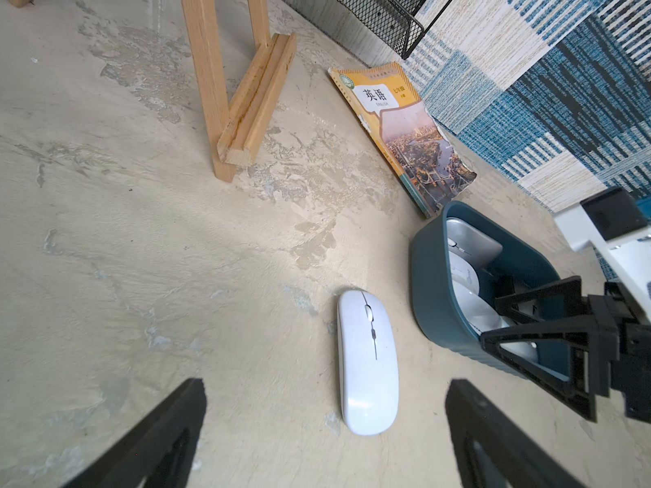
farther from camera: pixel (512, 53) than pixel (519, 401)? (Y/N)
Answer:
Y
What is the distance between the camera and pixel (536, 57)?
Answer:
0.462 m
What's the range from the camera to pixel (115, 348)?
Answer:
0.172 m
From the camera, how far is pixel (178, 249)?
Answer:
0.211 m
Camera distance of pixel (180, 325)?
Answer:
0.193 m
